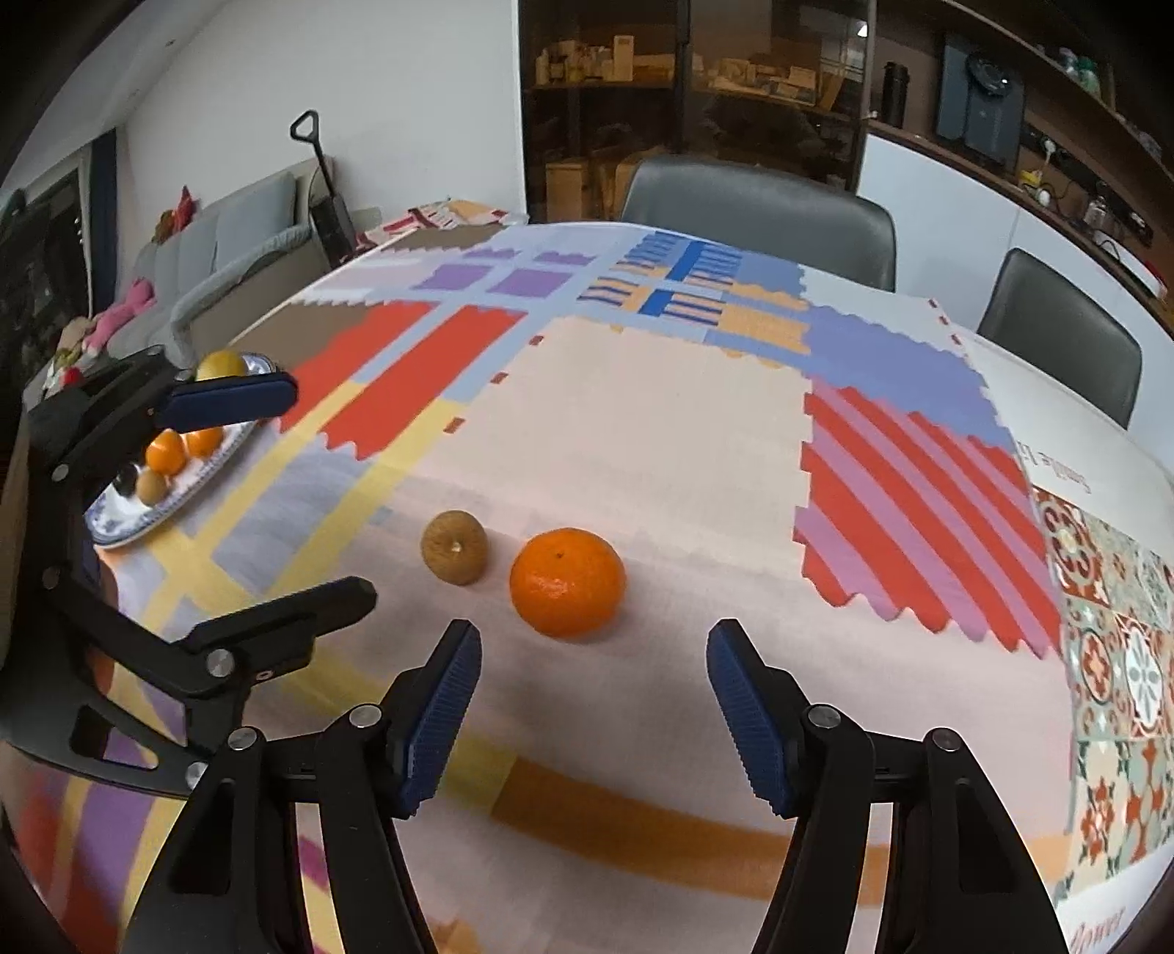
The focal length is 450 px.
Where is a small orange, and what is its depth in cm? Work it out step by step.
Pixel: (569, 581)
Edge pixels: (512, 600), (622, 563)
Size in pixels = sqrt((622 - 512)^2 + (600 - 563)^2) = 116 px
Physical size: about 3.9 cm
Distance from the camera = focal length * physical size / size in pixels = 450 * 3.9 / 116 = 15.1 cm
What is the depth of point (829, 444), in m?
0.233
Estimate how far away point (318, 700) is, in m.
0.141
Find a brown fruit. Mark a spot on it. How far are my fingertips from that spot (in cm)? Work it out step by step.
Where the fingertips would meet: pixel (597, 631), depth: about 12.9 cm
Brown fruit: pixel (454, 544), depth: about 16.4 cm
Forward = object depth - fingertip depth = 16.4 - 12.9 = 3.5 cm
Right of the fingertips: about -5.3 cm
Down from the fingertips: about -2.2 cm
Total distance = sqrt(forward^2 + right^2 + down^2) = sqrt(3.5^2 + (-5.3)^2 + (-2.2)^2) = 6.7 cm
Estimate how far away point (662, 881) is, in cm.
10.6
